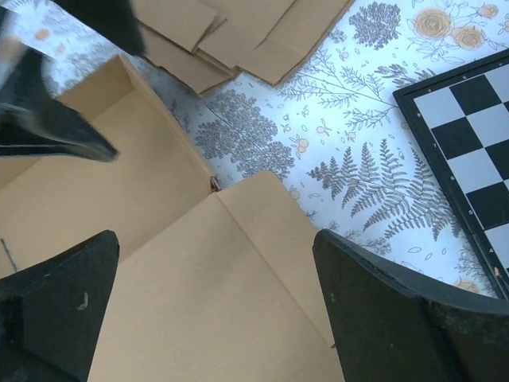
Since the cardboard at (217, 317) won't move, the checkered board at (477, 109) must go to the left in the image to meet it.
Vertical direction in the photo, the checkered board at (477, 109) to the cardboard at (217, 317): down.
